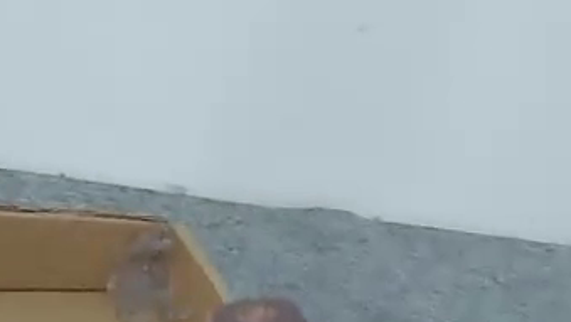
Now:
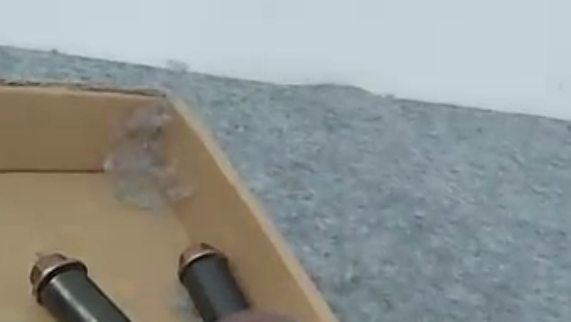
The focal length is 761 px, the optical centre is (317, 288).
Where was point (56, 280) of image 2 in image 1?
out of view
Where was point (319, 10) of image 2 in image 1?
[310, 141]
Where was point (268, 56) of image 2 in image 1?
[262, 181]
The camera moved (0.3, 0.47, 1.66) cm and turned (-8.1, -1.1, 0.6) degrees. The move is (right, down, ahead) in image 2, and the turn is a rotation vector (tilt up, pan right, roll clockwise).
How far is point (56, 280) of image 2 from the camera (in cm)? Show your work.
Same point in image 1: out of view, so can't triangulate
Estimated depth ≈ 30.8 cm
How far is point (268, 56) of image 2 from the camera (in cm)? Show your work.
Same point in image 1: (262, 181)
Lens distortion: small
Corrected for the turn = (262, 181) rotated by (8.1, 1.1, -0.6) degrees = (274, 69)
Parallax in y = 69 − 56 = 13 px
Pixels from centre = 69 − 288 = -219 px
Depth = (focal length × move down − pixels from centre × move ahead) ÷ parallax = (761 × 0.47 − (-219) × 1.66) ÷ 13 = (357.67 − (-363.54)) ÷ 13 = 721.21 ÷ 13 = 55.5 cm
